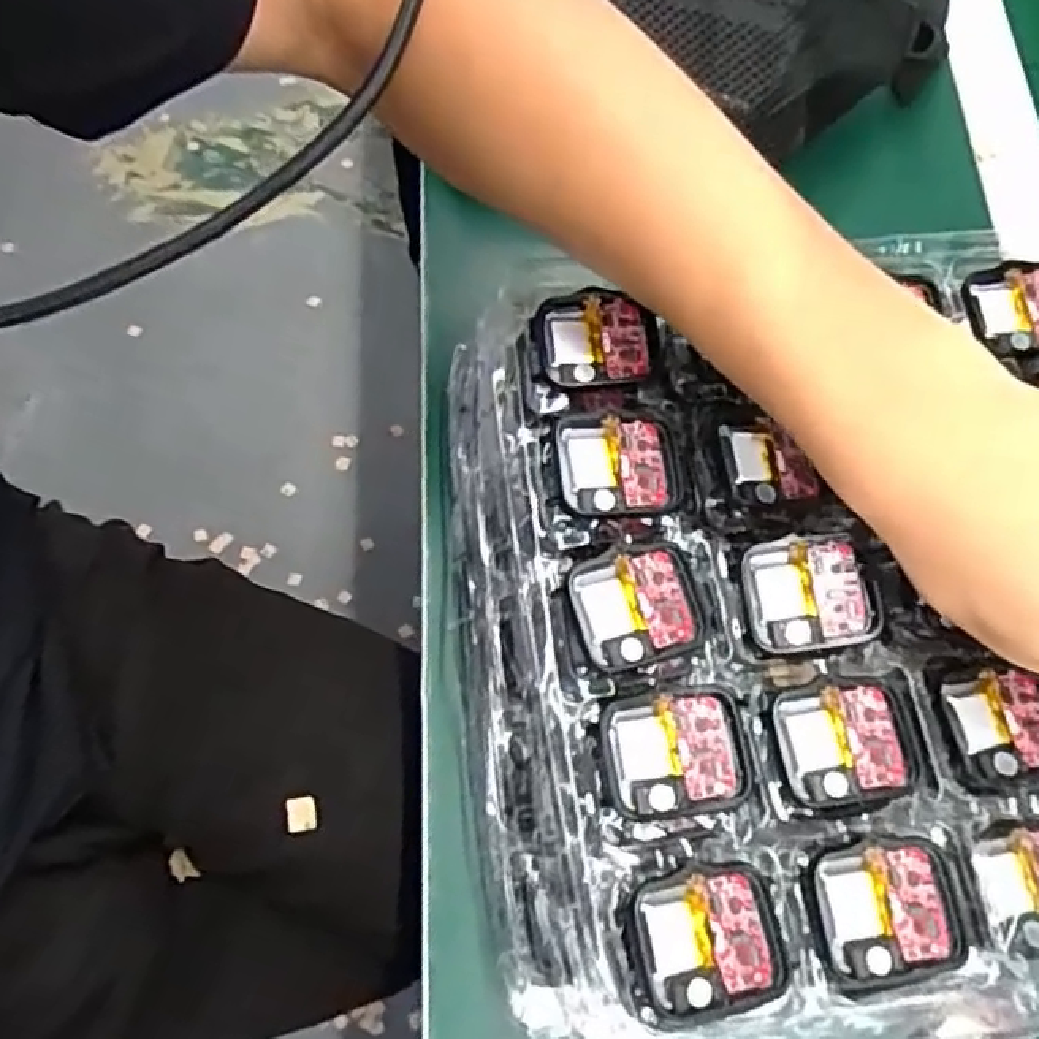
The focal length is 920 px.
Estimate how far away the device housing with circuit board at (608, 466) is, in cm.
31.4
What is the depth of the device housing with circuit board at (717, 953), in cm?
26.0
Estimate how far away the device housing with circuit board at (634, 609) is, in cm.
29.7
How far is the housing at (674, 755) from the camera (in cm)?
28.2
